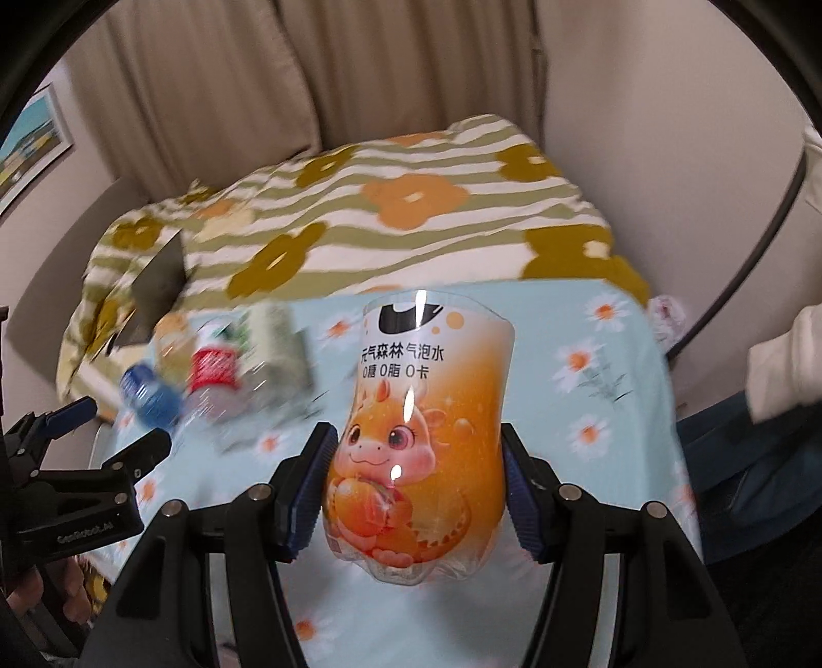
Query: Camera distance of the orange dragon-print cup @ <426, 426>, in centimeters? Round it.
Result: Estimated at 8 cm.
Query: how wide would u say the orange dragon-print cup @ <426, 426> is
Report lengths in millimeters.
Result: Roughly 49 mm.
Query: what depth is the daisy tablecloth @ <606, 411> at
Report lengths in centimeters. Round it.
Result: Looks like 24 cm.
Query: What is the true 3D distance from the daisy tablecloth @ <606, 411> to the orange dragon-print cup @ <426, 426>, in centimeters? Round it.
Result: 24 cm
